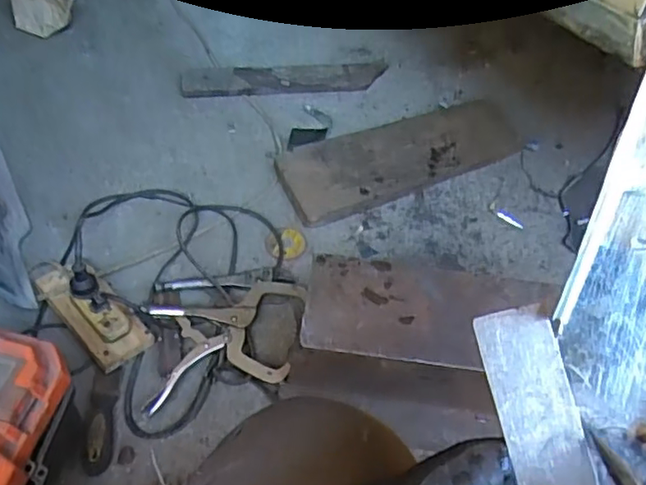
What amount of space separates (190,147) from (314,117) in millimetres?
256

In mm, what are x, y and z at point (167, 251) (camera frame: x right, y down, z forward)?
(-261, 14, 988)

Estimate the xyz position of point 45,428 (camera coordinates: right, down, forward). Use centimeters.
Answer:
(-29.6, 19.8, 62.7)

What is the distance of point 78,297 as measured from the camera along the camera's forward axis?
0.86 m

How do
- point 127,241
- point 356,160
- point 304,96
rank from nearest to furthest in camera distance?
point 127,241 < point 356,160 < point 304,96

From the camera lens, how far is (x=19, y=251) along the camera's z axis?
93.3 centimetres

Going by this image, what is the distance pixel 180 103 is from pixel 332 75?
1.095 ft

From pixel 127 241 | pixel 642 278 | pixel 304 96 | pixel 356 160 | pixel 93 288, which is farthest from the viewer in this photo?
pixel 304 96

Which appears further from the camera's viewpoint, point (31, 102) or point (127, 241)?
point (31, 102)

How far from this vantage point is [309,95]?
125.8cm

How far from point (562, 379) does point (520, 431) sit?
23 mm

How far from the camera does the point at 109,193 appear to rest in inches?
41.32

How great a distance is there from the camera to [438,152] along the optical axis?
1.12 meters

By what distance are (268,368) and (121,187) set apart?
0.47 metres

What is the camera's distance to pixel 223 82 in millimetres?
1241

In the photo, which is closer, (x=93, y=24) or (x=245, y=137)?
(x=245, y=137)

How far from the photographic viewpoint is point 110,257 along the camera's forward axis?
0.96 m

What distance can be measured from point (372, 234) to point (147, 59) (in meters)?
0.66

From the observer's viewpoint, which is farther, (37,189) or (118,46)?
(118,46)

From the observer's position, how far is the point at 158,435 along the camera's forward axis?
0.80m

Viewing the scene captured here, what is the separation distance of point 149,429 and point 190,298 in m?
0.21

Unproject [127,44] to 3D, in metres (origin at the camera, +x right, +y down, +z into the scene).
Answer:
(-0.442, -0.447, 1.330)

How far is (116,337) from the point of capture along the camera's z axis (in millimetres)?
841
